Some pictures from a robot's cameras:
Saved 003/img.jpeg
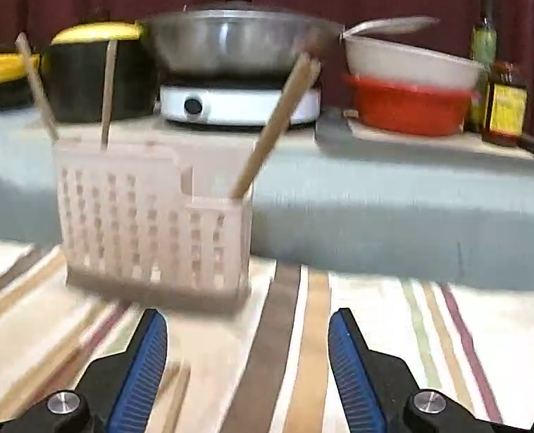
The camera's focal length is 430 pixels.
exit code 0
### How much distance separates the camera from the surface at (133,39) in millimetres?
around 646 mm

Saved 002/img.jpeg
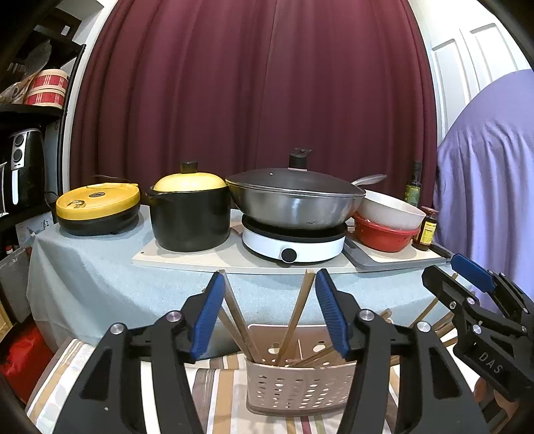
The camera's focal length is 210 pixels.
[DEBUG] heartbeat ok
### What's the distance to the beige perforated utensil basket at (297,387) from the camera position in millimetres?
around 173 mm

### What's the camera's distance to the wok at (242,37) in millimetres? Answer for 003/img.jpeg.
around 516 mm

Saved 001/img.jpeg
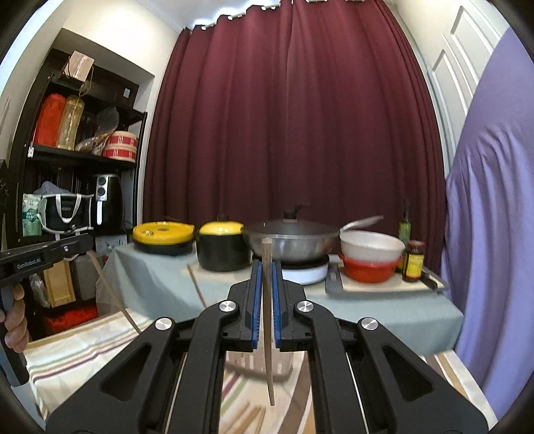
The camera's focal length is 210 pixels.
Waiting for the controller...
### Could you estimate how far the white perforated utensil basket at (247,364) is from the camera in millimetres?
around 335 mm

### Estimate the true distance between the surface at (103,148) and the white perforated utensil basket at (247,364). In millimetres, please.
around 1189 mm

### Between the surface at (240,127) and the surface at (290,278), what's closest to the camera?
the surface at (290,278)

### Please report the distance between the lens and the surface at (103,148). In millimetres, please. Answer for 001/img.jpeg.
around 814 mm

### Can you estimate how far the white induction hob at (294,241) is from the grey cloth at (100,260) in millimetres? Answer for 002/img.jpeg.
around 427 mm

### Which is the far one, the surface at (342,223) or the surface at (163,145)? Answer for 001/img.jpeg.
the surface at (163,145)

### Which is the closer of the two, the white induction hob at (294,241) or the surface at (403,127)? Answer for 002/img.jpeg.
the white induction hob at (294,241)

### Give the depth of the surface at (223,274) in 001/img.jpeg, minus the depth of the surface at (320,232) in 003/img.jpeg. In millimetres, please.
178 mm

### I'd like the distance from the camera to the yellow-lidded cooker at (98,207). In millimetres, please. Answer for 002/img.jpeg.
around 377 mm

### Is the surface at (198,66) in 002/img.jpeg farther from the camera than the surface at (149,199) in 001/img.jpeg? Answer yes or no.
no

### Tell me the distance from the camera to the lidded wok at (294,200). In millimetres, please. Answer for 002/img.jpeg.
around 350 mm

